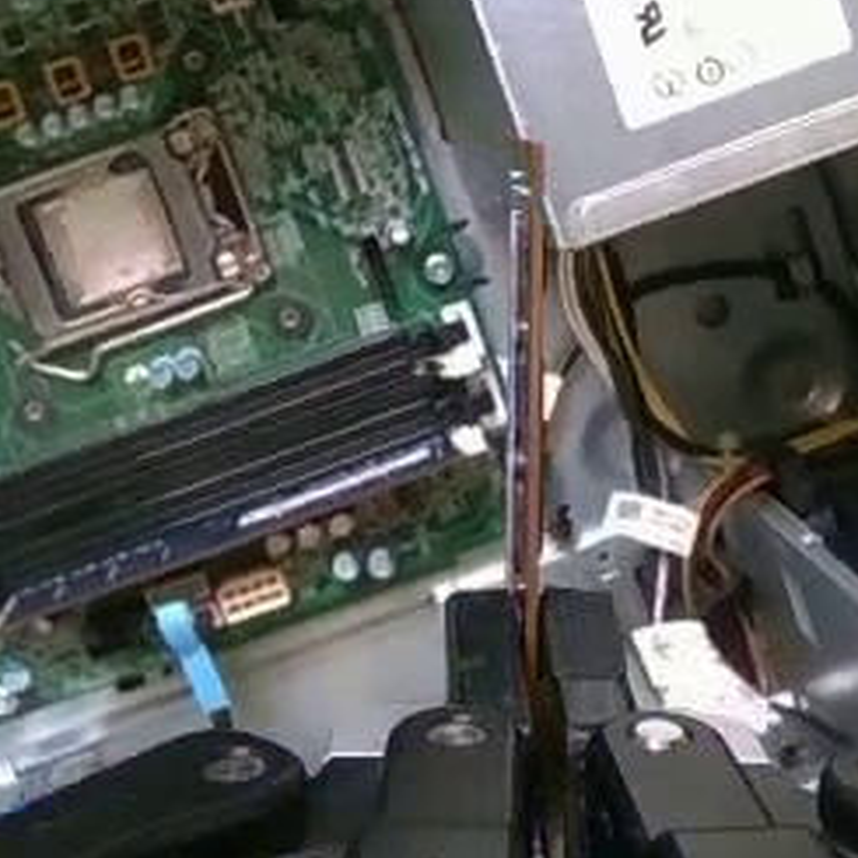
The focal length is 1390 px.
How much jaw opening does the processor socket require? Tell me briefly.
0.068 meters or so.
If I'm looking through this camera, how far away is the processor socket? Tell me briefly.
Roughly 0.376 meters.
